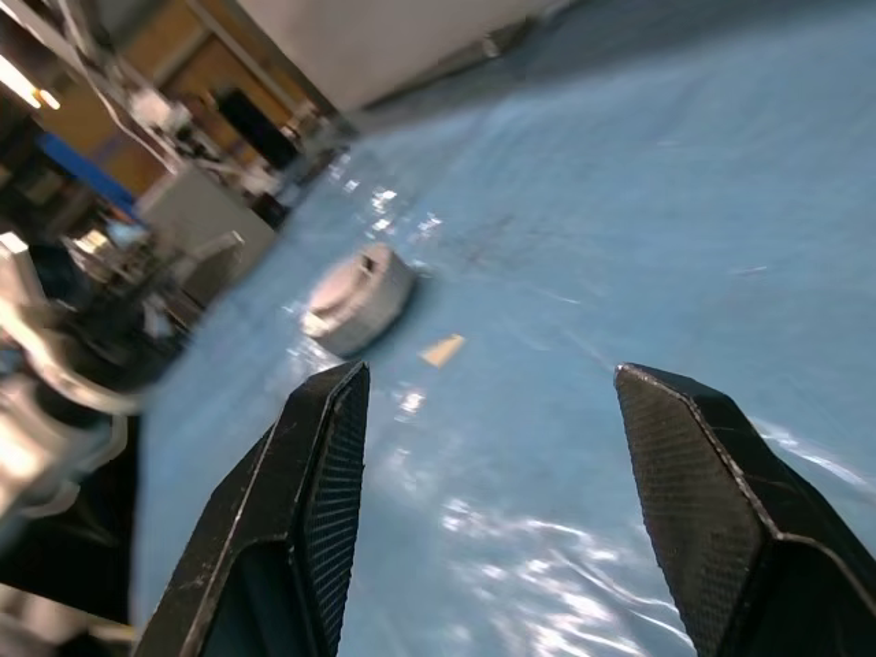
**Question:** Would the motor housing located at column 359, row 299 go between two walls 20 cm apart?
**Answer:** yes

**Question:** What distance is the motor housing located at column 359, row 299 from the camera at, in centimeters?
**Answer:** 38.7

